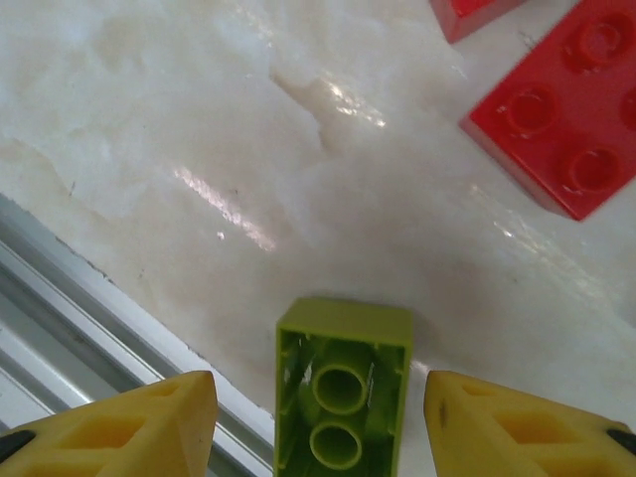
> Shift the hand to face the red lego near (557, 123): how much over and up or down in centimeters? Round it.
right 5 cm / up 6 cm
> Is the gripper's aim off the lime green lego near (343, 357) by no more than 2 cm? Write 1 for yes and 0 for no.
1
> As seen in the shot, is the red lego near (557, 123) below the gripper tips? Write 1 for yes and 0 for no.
0
